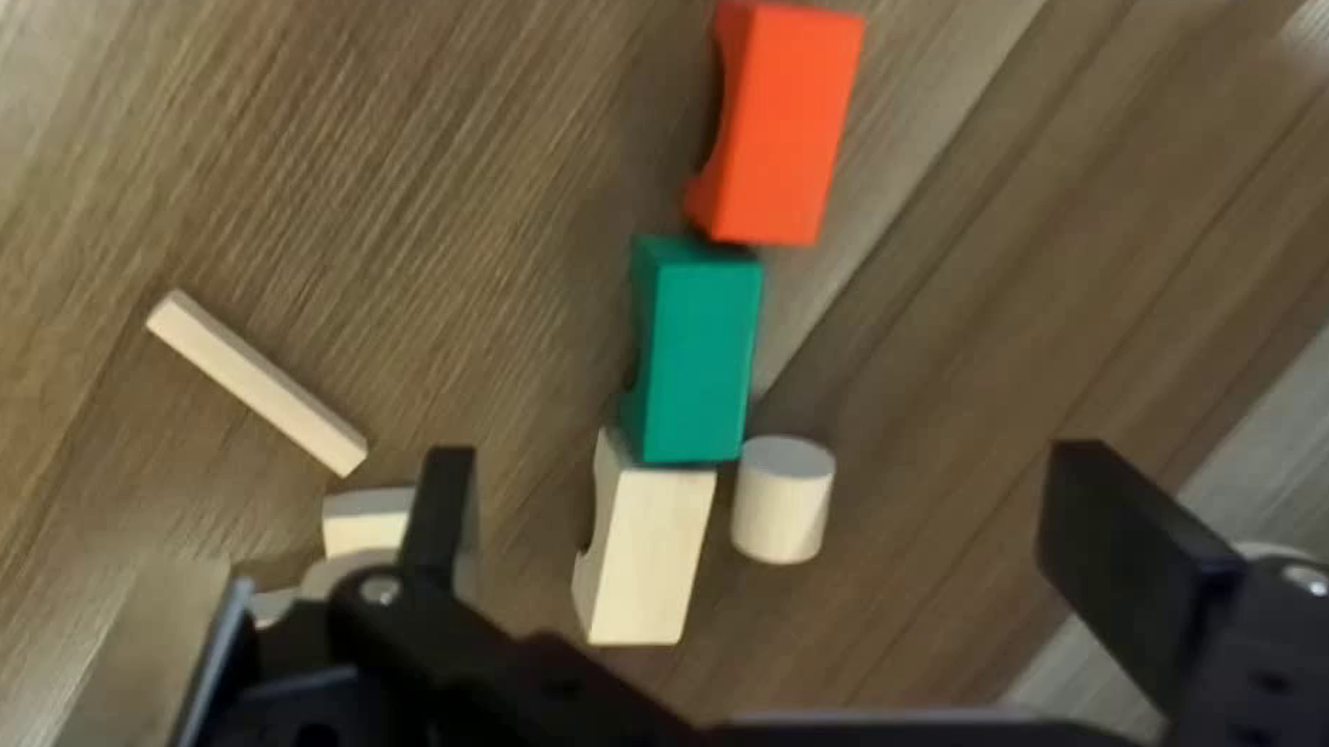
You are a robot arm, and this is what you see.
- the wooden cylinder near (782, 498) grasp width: 30 mm
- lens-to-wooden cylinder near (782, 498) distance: 321 mm
